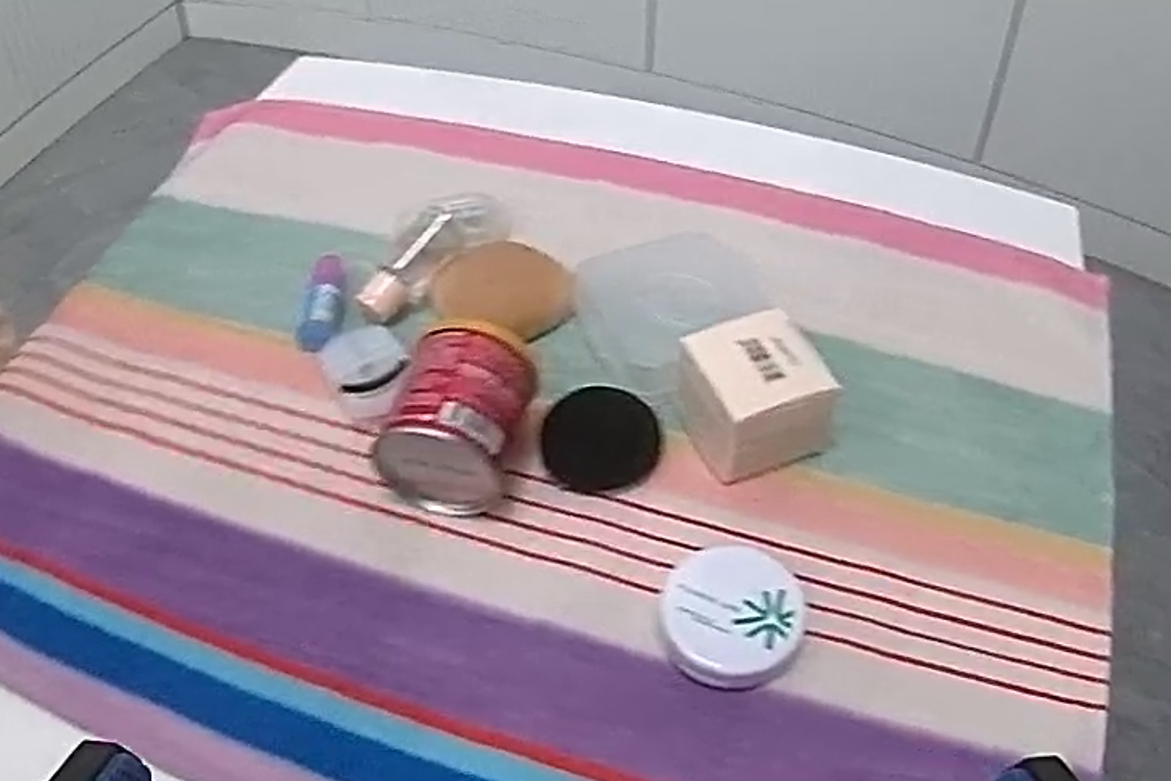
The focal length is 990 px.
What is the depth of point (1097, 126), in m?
1.055
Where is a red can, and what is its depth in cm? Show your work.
Pixel: (472, 377)
Endpoints: (425, 507), (485, 324)
Size in the image = √((485 − 425)² + (507 − 324)²) = 193 px
Actual size ≈ 7.9 cm
Distance from the camera = focal length × actual size / size in the image = 990 × 7.9 / 193 = 40.5 cm
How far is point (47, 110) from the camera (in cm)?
138.5
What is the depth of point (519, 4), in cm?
130.5
